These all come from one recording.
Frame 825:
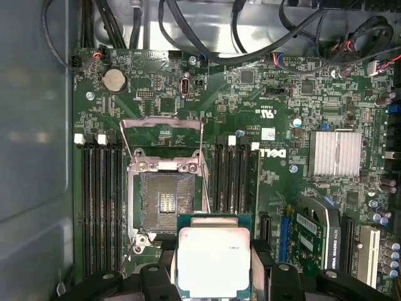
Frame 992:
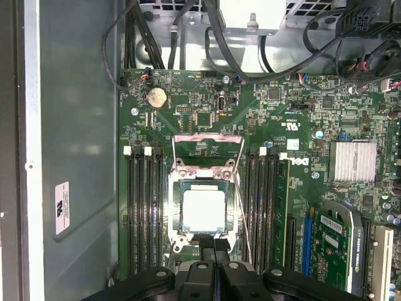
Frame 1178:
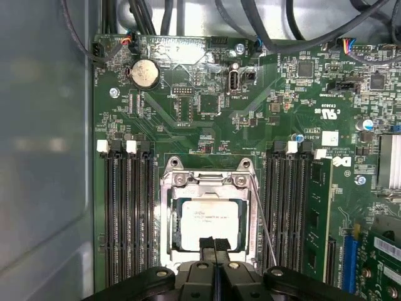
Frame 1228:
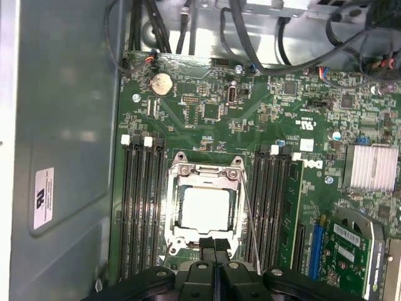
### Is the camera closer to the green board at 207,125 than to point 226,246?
no

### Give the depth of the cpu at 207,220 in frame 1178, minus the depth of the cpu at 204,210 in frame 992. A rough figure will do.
-72mm

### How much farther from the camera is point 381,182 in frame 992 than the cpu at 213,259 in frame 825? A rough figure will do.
131mm

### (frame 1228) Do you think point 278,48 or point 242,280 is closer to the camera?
point 242,280

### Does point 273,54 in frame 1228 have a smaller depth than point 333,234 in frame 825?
no

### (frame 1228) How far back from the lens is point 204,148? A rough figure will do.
246mm

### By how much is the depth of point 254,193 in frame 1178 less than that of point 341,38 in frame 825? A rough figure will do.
31mm

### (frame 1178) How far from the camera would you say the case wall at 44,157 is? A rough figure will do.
136mm

